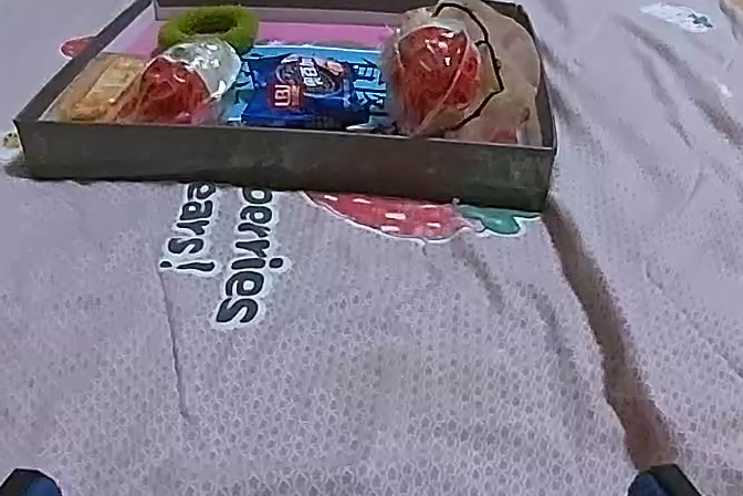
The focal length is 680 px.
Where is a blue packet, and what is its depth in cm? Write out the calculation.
Pixel: (297, 90)
Edges: (252, 88), (361, 94)
Size in the image = √((361 − 252)² + (94 − 88)²) = 109 px
Actual size ≈ 6.4 cm
Distance = focal length × actual size ÷ size in the image = 680 × 6.4 ÷ 109 = 39.9 cm
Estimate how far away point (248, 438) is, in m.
0.219
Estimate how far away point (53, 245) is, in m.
0.309
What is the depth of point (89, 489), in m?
0.199
